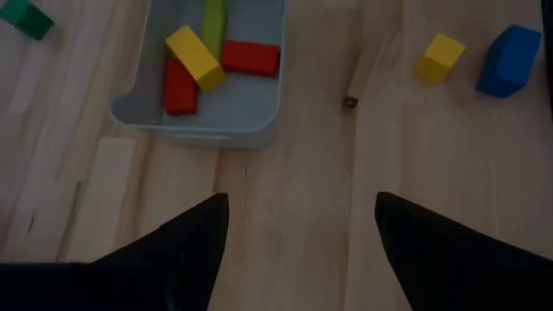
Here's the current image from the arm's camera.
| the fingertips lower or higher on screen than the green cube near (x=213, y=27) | lower |
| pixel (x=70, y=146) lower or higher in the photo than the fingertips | higher |
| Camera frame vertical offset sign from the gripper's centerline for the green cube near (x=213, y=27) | up |
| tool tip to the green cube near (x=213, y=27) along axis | 24.0 centimeters |
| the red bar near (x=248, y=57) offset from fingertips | left: 4.3 centimeters, up: 5.5 centimeters, forward: 21.7 centimeters |
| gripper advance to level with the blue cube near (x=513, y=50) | 19.5 centimeters |
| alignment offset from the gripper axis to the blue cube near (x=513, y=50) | right: 22.0 centimeters, up: 6.2 centimeters |
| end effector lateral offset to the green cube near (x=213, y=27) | left: 8.2 centimeters |
